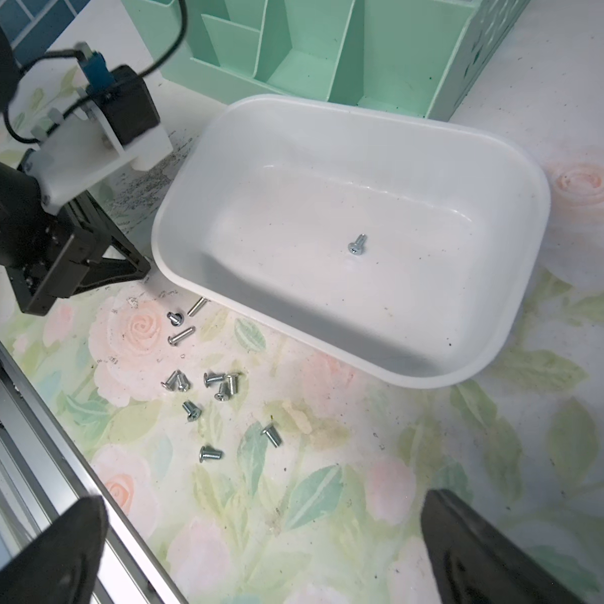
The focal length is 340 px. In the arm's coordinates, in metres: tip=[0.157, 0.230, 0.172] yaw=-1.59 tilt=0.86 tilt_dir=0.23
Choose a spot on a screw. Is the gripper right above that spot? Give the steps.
Screw: pixel (208, 454)
Where the gripper would land: (317, 471)
Offset right in the picture ≈ -0.083 m
Offset up in the picture ≈ 0.009 m
Picture right, in the arm's axes = (cos(yaw), sin(yaw)) = (cos(-1.59), sin(-1.59)) = (-0.019, -1.000)
Picture up, in the arm's axes = (-sin(yaw), cos(yaw)) = (1.000, -0.019)
Move = offset right × picture right + offset up × picture up = -0.083 × (-0.019, -1.000) + 0.009 × (1.000, -0.019) = (0.011, 0.083) m
Goal = tip + move = (0.157, 0.230) + (0.011, 0.083) = (0.168, 0.313) m
Length of the move = √(0.011² + 0.083²) = 0.084 m
Lined up (within 0.02 m)? 0.084 ≥ 0.02, so no
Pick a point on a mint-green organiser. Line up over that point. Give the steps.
Mint-green organiser: pixel (389, 55)
Where the gripper would land: (317, 471)
Offset right in the picture ≈ 0.079 m
Offset up in the picture ≈ 0.297 m
Picture right, in the arm's axes = (cos(yaw), sin(yaw)) = (cos(-1.59), sin(-1.59)) = (-0.019, -1.000)
Picture up, in the arm's axes = (-sin(yaw), cos(yaw)) = (1.000, -0.019)
Move = offset right × picture right + offset up × picture up = 0.079 × (-0.019, -1.000) + 0.297 × (1.000, -0.019) = (0.295, -0.085) m
Goal = tip + move = (0.157, 0.230) + (0.295, -0.085) = (0.452, 0.145) m
Length of the move = √(0.295² + (-0.085)²) = 0.307 m
Lined up before the move (within 0.02 m)? 0.307 ≥ 0.02, so no
